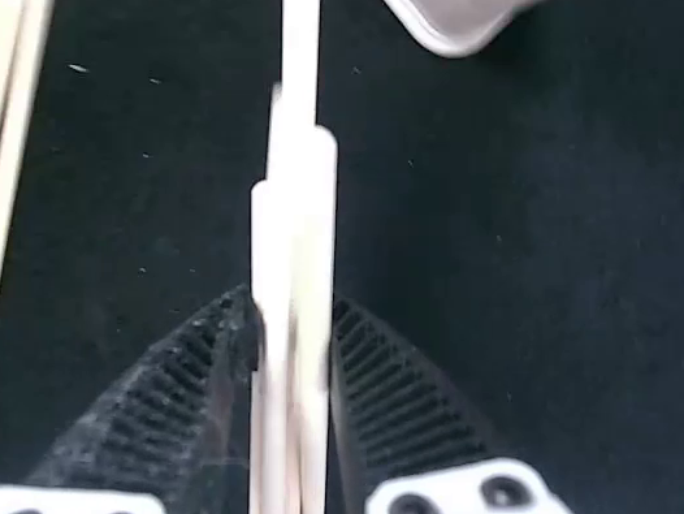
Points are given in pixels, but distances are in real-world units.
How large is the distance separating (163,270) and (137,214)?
0.78 inches

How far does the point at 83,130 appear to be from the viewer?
0.18m

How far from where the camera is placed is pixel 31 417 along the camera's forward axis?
0.598ft

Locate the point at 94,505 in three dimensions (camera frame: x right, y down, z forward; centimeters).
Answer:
(-3.1, 3.1, 7.4)

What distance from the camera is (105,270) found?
0.18m

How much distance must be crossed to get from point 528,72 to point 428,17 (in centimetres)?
4.4

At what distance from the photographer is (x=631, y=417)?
0.24 metres

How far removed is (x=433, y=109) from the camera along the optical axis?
0.21m

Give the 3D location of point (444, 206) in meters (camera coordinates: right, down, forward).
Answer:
(0.036, -0.018, 0.212)

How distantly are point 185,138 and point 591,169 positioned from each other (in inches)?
5.86

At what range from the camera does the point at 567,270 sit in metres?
0.23

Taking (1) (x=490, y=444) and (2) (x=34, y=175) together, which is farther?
(2) (x=34, y=175)

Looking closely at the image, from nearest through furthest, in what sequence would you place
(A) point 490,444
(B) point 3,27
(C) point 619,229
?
1. (A) point 490,444
2. (B) point 3,27
3. (C) point 619,229

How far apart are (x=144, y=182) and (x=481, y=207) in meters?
0.12

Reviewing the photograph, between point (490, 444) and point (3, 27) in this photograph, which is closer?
point (490, 444)

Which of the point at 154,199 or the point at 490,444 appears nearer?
the point at 490,444

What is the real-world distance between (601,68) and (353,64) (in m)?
0.10

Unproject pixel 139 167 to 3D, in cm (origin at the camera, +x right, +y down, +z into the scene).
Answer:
(-6.5, -2.9, 18.5)

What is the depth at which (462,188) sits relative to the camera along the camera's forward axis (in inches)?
8.39

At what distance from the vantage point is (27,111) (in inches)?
6.91

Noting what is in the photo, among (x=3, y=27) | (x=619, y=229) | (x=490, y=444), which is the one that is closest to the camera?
(x=490, y=444)

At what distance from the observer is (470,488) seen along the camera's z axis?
3.11 inches

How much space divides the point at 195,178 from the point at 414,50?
8.8 cm
